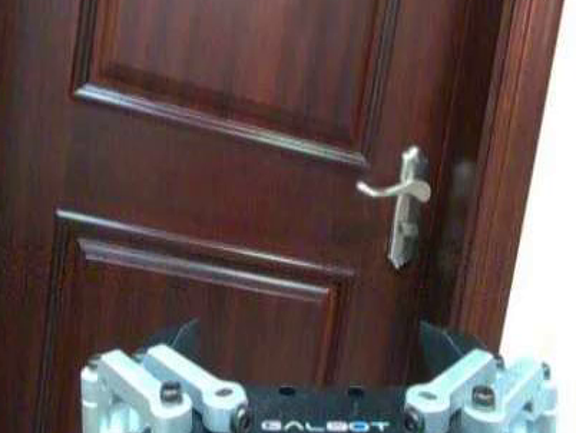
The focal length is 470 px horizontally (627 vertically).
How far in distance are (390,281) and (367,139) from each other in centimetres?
18.0

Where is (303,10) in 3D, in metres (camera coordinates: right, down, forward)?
(0.024, -0.232, 0.689)

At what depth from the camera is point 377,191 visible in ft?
2.310

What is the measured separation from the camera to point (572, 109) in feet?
2.239

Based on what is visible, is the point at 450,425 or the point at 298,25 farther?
the point at 298,25

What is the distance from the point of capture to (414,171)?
0.741 meters

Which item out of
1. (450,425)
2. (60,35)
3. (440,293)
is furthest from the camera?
(440,293)

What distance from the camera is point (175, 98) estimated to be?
67.5cm

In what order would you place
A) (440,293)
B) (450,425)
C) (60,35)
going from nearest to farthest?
(450,425) < (60,35) < (440,293)

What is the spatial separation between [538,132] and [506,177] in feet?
0.209

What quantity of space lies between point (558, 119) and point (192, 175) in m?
0.543

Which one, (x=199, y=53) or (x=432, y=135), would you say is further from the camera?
(x=432, y=135)

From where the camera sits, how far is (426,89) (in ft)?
2.424

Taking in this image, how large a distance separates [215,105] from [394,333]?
0.404 m

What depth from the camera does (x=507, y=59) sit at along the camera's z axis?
641 mm

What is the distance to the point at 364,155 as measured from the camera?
28.95 inches

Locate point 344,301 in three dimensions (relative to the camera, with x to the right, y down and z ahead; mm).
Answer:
(93, 102, 763)

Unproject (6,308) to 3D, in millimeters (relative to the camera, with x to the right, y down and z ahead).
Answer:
(-403, 99, 677)

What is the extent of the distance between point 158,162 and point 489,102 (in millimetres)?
482

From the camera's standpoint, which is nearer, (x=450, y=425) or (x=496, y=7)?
(x=450, y=425)

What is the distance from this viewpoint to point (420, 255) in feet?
2.515

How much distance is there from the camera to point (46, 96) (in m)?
0.643

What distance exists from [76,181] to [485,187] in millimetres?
580
